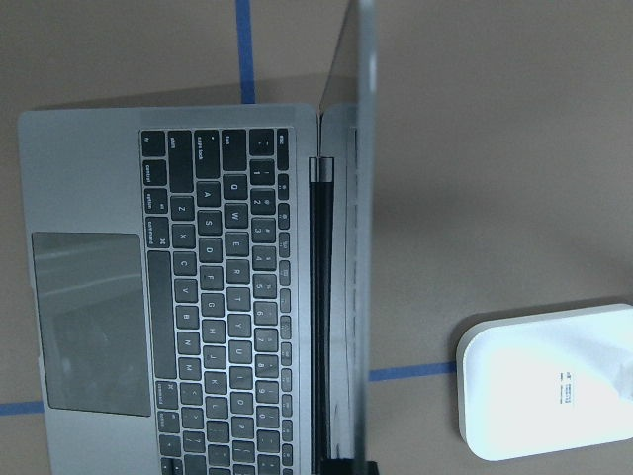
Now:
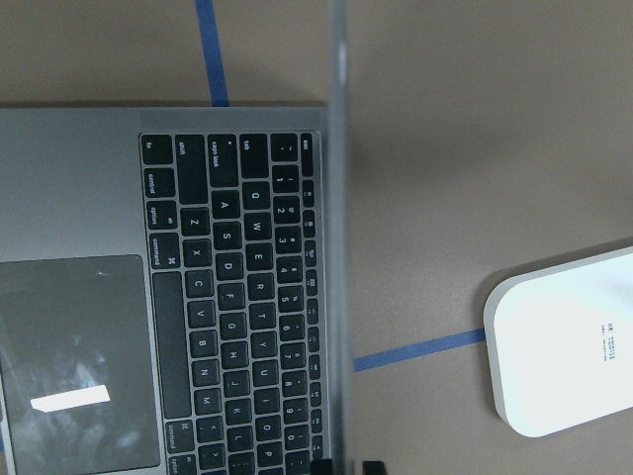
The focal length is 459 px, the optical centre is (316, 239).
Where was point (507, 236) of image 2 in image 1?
[486, 286]
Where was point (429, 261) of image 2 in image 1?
[413, 300]
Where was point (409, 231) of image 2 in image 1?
[399, 273]
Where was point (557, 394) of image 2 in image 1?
[515, 428]
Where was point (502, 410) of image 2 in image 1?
[464, 434]
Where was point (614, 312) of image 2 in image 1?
[575, 363]
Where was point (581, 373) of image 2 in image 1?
[538, 413]
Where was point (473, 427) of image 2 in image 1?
[438, 446]
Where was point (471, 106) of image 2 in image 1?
[464, 172]
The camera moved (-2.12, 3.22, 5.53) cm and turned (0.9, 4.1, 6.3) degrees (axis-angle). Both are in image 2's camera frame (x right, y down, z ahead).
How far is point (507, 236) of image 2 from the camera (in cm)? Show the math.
In image 1: (486, 286)
Lens distortion: small
Corrected for the turn = (486, 286) rotated by (-0.9, -4.1, -6.3) degrees = (454, 275)
Parallax in x = 454 - 507 = -53 px
Pixels from centre = 454 - 316 = 138 px
Depth = (focal length × move right - pixels from centre × move ahead) / parallax = (459 × (-2.12) - 138 × 5.53) / (-53) = (-973.08 - 763.14) / (-53) = -1736.22 / (-53) = 32.8 cm
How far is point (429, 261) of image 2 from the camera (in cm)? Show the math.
In image 1: (413, 300)
Lens distortion: small
Corrected for the turn = (413, 300) rotated by (-0.9, -4.1, -6.3) degrees = (386, 297)
Parallax in x = 386 - 429 = -43 px
Pixels from centre = 386 - 316 = 70 px
Depth = (focal length × move right - pixels from centre × move ahead) / parallax = (459 × (-2.12) - 70 × 5.53) / (-43) = (-973.08 - 387.1) / (-43) = -1360.18 / (-43) = 31.6 cm
